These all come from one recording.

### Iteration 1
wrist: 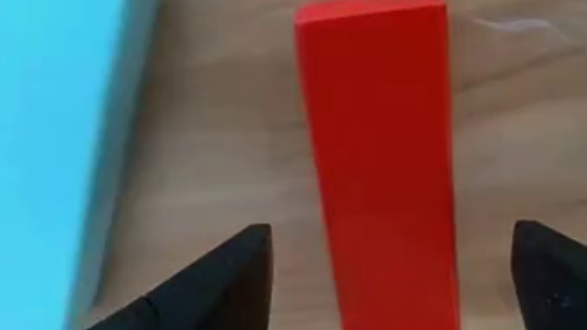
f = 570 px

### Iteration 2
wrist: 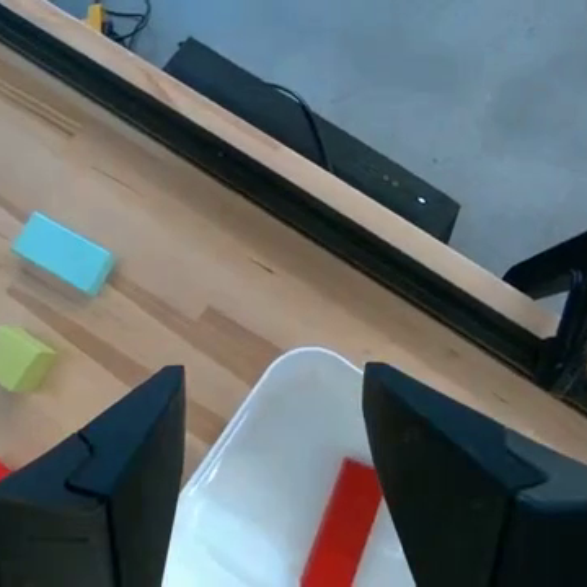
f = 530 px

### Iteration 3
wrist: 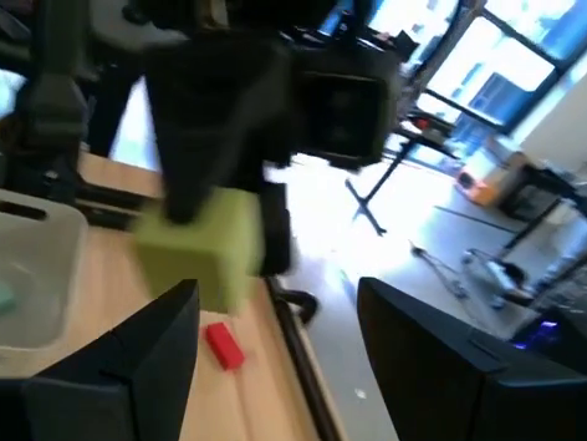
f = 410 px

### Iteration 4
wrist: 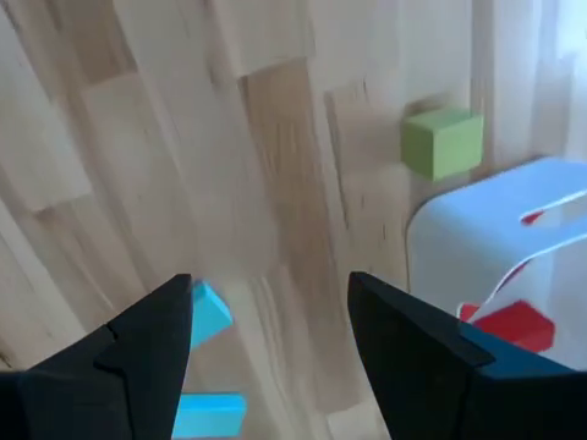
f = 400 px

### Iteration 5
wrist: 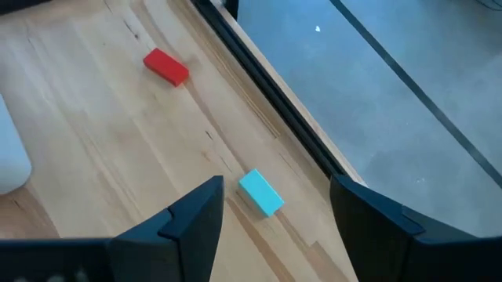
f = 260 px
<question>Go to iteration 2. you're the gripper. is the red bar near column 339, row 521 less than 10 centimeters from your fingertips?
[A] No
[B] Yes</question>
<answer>[A]</answer>
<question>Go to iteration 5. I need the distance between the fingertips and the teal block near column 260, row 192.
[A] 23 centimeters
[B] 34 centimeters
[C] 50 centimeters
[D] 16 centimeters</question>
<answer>[A]</answer>
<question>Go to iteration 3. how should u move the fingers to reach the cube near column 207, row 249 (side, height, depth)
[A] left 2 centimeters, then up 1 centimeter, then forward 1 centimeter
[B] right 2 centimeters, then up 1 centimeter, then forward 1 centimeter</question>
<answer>[A]</answer>
